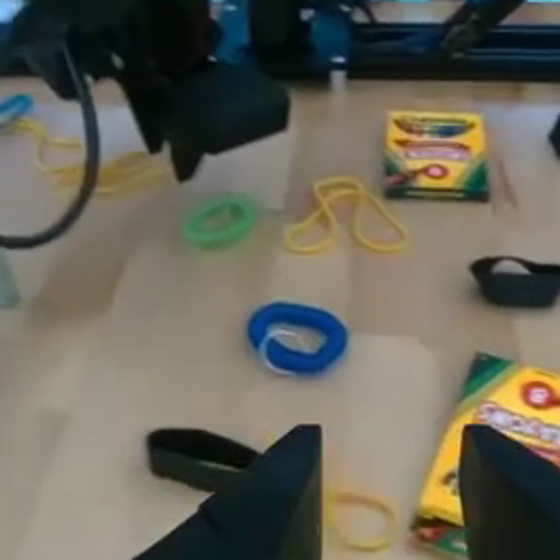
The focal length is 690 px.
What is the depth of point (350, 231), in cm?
45.1
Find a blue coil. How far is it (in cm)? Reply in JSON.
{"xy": [301, 339], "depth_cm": 38.3}
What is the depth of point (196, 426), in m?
0.345
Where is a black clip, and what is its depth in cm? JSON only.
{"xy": [516, 277], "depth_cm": 39.1}
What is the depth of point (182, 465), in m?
0.315
